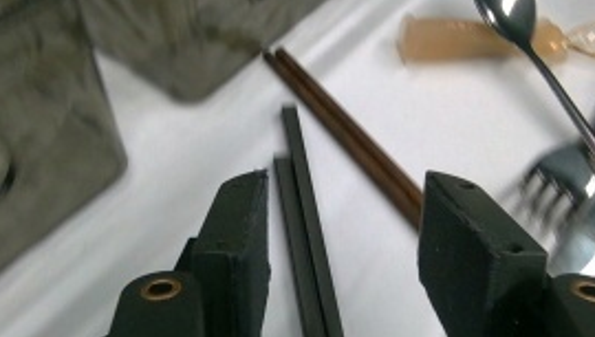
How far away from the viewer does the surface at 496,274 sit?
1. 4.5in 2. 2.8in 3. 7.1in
2.
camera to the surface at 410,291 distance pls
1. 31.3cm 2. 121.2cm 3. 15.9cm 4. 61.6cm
3.
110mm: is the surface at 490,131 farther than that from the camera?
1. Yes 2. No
1.
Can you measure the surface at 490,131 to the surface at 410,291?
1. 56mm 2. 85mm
2.
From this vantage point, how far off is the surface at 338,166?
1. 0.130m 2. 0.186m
2.
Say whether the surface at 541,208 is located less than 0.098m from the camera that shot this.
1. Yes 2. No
2.
